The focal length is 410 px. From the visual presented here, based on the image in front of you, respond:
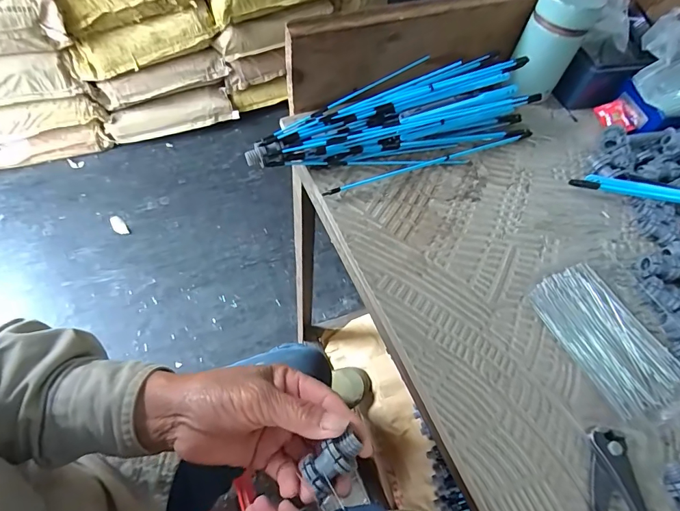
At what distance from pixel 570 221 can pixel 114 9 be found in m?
1.24

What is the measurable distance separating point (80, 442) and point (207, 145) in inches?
50.13

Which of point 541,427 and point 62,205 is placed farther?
point 62,205

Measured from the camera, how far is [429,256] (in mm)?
383

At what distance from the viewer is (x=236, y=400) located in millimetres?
253

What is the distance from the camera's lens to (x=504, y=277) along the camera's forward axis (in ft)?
1.25

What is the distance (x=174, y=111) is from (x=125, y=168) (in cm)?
24.4

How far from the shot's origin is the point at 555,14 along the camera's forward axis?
44.7 cm

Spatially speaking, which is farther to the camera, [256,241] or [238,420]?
[256,241]

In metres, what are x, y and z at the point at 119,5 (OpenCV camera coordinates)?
(-0.585, -0.664, 1.089)

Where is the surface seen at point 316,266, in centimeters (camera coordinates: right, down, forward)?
(-7.0, 3.4, 122.3)

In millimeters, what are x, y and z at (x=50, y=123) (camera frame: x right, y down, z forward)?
(-848, -387, 1204)

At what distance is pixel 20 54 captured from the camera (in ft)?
3.49

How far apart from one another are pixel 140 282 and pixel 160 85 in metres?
0.62

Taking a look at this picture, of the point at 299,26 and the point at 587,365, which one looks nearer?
the point at 587,365

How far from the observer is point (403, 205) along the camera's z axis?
1.348ft

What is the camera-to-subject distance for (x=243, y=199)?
4.373 feet

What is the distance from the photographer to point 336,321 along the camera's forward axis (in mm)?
1009

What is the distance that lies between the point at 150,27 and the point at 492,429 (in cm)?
132.1

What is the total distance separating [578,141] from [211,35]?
3.695 feet

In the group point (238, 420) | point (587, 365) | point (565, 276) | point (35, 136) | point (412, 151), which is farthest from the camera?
point (35, 136)

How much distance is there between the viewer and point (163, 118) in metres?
1.36

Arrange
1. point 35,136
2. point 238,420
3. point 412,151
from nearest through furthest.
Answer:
point 238,420, point 412,151, point 35,136
